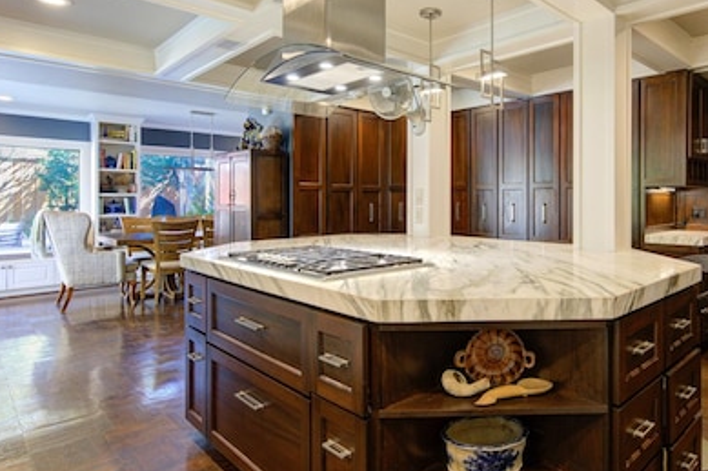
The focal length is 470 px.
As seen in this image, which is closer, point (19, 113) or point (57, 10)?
point (57, 10)

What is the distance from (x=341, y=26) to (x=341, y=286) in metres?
1.35

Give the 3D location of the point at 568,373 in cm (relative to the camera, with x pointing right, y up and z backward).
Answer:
(66, -42, -138)

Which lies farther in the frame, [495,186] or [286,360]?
[495,186]

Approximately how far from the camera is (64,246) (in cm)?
588

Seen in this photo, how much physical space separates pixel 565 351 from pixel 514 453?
34 cm

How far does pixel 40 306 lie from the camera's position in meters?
6.31

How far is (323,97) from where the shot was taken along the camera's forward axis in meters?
2.65

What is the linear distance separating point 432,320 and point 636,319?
0.63 metres

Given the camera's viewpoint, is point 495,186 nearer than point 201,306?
No

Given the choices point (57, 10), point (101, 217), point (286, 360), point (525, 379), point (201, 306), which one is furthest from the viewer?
point (101, 217)

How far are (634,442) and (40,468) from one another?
251 centimetres

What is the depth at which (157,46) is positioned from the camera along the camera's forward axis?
14.4ft

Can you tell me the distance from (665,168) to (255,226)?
3815 mm

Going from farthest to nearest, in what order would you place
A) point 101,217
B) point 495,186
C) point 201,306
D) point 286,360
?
1. point 101,217
2. point 495,186
3. point 201,306
4. point 286,360

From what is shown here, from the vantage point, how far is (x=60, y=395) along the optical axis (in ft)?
11.1

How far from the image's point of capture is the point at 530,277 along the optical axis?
160cm

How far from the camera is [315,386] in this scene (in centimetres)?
159

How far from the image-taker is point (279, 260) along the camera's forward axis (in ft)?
6.74

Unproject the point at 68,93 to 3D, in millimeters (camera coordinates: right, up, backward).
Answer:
(-3058, 1599, -5858)

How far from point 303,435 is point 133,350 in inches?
121

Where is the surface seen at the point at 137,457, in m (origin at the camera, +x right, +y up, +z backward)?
(-0.96, -1.02, -2.52)

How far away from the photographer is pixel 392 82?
2551 millimetres
